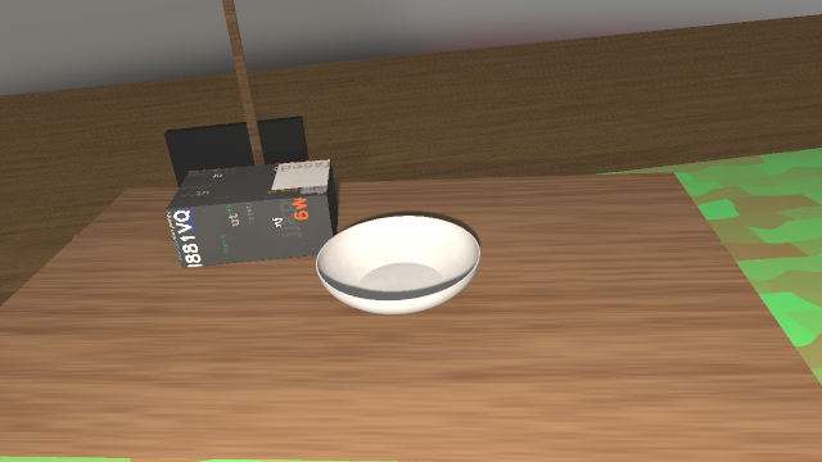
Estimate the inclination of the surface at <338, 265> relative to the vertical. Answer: 47°
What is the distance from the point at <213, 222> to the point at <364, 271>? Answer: 14 centimeters
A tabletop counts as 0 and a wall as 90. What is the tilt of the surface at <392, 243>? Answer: 39°
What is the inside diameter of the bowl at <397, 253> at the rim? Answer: 13 centimeters
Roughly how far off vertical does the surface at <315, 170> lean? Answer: 90°
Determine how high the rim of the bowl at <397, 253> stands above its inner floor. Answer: 3 centimeters
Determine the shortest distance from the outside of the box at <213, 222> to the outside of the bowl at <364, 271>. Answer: 2 centimeters
